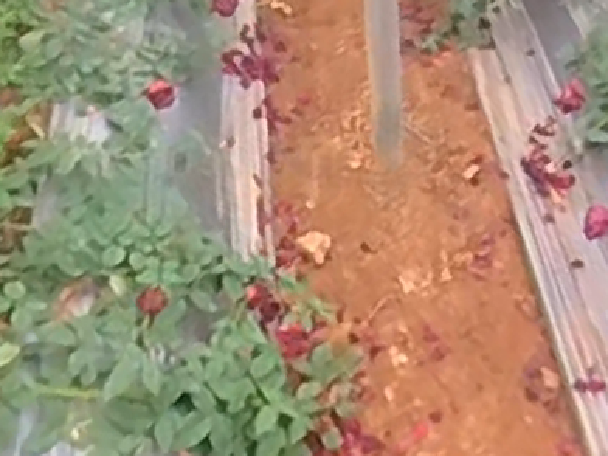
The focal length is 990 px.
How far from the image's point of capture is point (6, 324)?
140.7 cm

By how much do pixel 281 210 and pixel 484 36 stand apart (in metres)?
0.689

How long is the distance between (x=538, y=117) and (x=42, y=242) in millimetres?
1019

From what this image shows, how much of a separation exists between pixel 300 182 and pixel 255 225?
0.157m

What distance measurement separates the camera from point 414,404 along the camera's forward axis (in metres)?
1.645

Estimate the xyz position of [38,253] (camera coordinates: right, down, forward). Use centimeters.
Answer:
(-39.5, 3.6, 148.2)

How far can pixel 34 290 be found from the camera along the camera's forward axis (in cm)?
145.9

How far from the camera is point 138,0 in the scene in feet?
6.501

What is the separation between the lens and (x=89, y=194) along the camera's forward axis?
1.598 metres

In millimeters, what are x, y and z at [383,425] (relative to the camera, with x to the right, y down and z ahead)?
(129, 317, 1624)

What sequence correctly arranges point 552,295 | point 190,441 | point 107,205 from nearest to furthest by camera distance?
point 190,441, point 107,205, point 552,295

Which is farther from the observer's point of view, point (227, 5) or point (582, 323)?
point (227, 5)

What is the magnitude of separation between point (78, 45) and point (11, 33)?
124 mm

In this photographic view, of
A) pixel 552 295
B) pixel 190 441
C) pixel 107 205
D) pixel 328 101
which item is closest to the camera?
pixel 190 441

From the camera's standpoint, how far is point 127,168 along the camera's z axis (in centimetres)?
165.7

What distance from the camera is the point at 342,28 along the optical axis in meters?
2.352

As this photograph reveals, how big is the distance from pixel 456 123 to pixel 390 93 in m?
0.317

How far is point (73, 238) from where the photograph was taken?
5.016 ft

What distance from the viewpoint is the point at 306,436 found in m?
1.506

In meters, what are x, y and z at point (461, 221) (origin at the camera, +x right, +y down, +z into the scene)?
(0.297, -0.014, 1.864)

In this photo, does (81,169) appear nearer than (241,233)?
Yes

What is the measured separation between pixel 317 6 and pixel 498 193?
801mm
